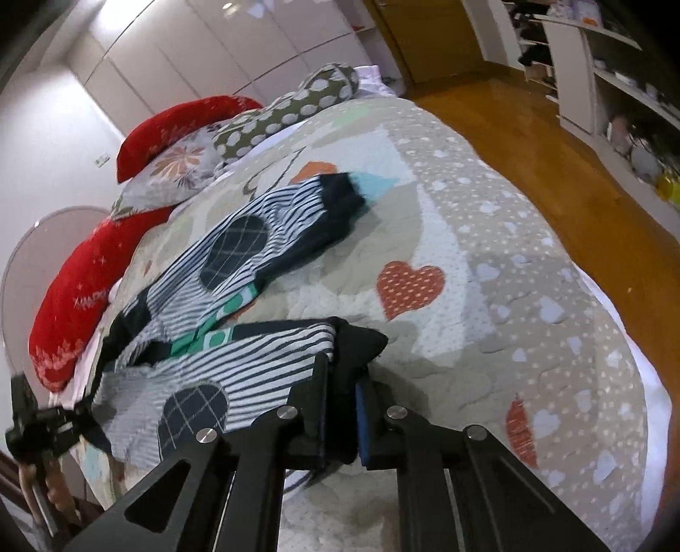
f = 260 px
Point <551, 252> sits 0.133 m from the camera.
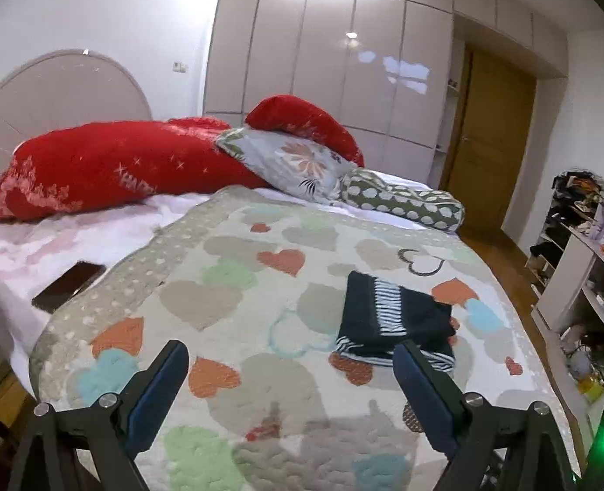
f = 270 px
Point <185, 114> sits 2.024 m from the camera.
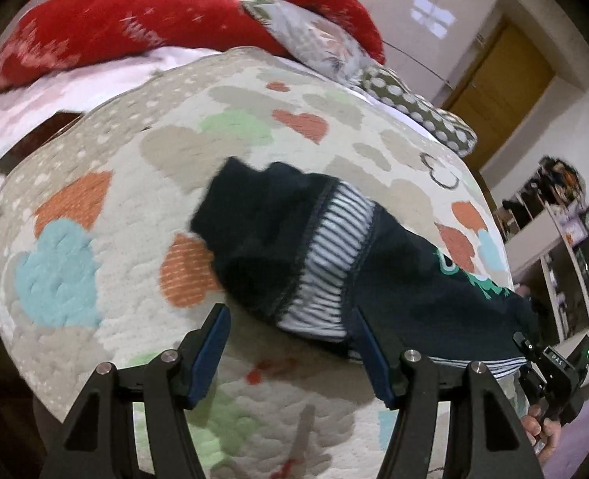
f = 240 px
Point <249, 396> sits 0.126 m from the camera.
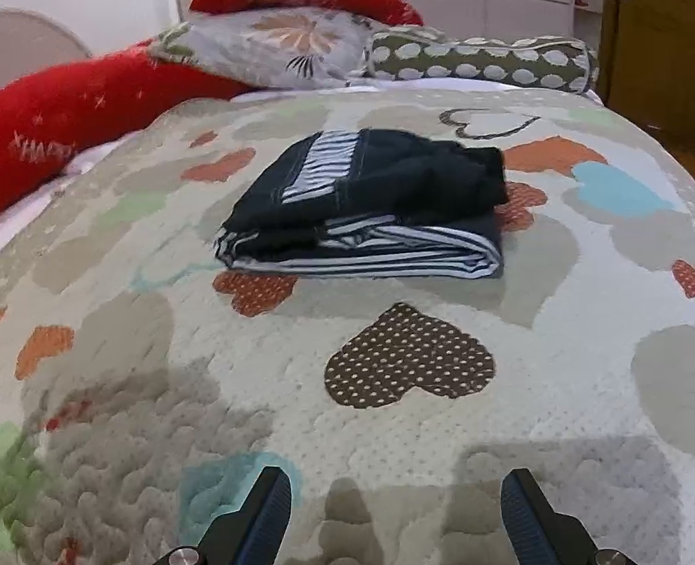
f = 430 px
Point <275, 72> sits 0.726 m from the camera.
